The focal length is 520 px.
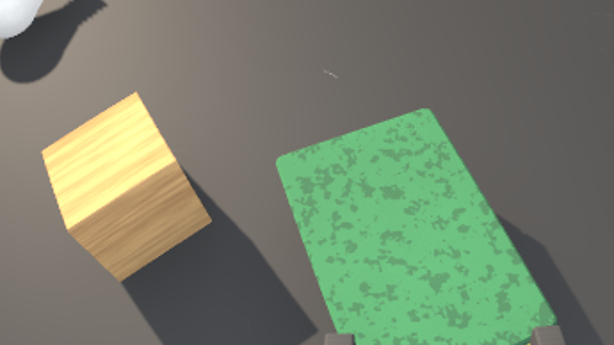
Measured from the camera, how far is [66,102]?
0.271m

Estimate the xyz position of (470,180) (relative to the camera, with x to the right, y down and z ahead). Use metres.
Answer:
(0.052, 0.003, 0.160)

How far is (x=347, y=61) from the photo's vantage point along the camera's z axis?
0.253m

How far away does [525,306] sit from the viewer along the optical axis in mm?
133

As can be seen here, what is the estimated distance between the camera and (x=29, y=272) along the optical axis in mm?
210

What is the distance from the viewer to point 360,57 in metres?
0.253

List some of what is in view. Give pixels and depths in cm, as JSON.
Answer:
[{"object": "block", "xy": [123, 189], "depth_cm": 17.4}, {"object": "sponge", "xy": [412, 262], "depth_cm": 14.8}]

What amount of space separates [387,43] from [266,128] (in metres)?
0.077

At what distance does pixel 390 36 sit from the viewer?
0.260 metres

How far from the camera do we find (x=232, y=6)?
0.296 meters

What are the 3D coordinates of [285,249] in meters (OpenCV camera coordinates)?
(-0.008, 0.030, 0.199)

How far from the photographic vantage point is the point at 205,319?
0.613 ft
